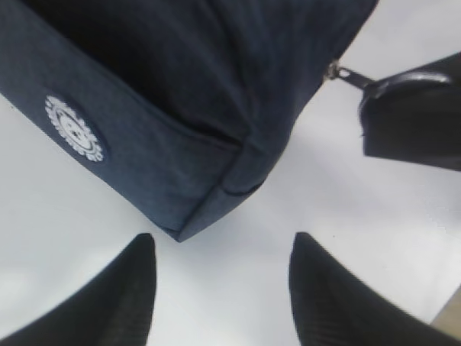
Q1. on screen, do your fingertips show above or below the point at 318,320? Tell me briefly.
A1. The fingertips appear above the point at 318,320 in the frame.

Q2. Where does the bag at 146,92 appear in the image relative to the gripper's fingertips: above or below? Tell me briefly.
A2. The bag at 146,92 appears above the gripper's fingertips in the image.

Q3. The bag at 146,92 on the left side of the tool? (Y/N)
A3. Y

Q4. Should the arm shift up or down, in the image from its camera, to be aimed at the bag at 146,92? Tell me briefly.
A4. Up, as the camera sees it.

